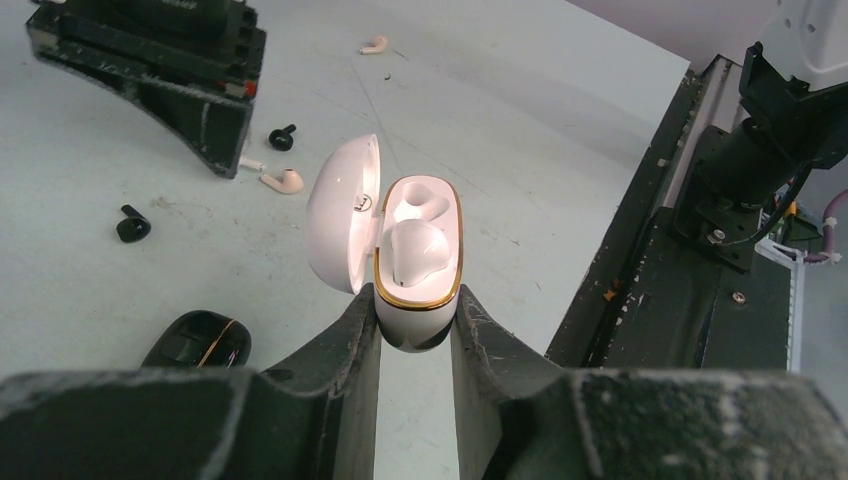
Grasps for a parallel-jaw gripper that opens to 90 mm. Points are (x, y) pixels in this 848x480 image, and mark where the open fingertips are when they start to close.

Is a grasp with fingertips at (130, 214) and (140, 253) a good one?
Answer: Yes

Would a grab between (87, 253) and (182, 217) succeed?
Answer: Yes

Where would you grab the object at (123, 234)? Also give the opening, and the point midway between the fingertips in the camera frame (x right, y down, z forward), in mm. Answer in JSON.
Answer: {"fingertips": [[134, 213], [138, 255]], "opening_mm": 35, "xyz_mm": [-184, -5, 269]}

